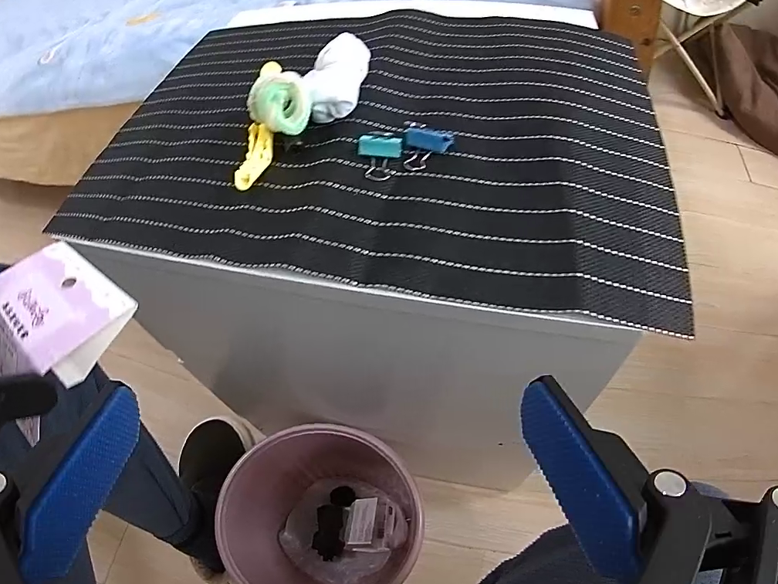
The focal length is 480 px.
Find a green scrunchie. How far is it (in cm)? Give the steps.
Location: (281, 103)
Endpoints: (248, 95), (311, 109)
Size in the image = √((311 - 248)² + (109 - 95)²) = 65 px
Physical size ≈ 4.0 cm
Distance = focal length · physical size / size in the image = 480 · 4.0 / 65 = 29.5 cm
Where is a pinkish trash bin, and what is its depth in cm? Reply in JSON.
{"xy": [277, 473], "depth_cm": 51.5}
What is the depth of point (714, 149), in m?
0.82
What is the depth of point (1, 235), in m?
1.16
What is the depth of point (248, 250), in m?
0.27
